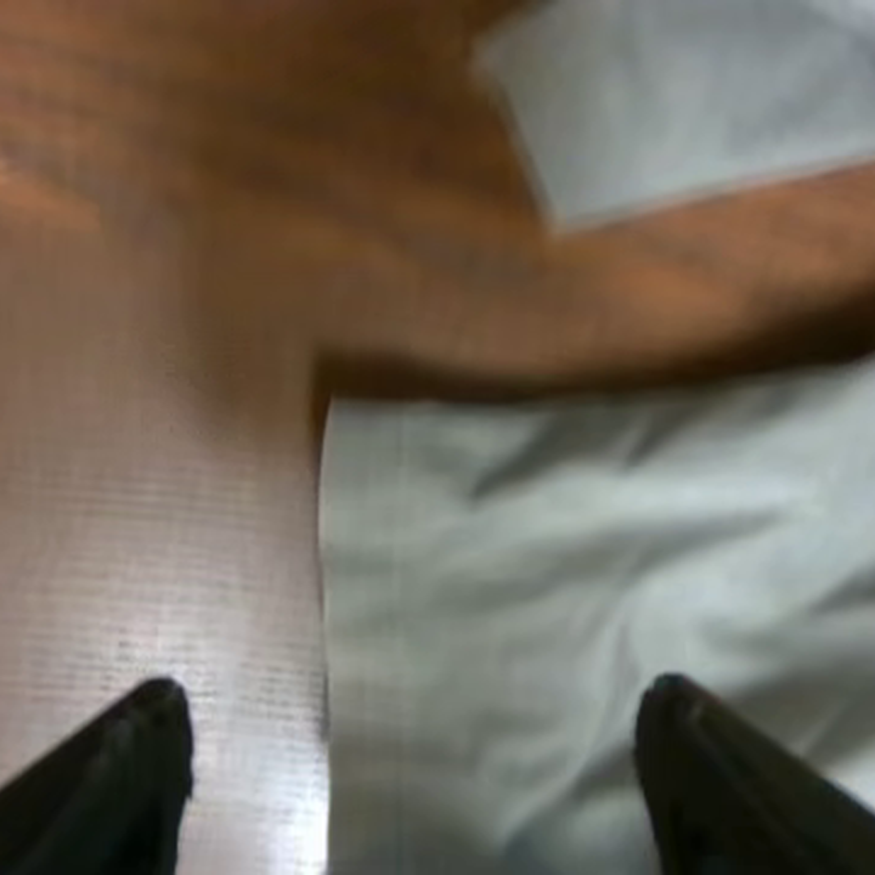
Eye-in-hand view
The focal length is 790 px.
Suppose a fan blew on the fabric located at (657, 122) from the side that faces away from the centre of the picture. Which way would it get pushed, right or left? left
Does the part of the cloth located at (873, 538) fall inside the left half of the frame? no
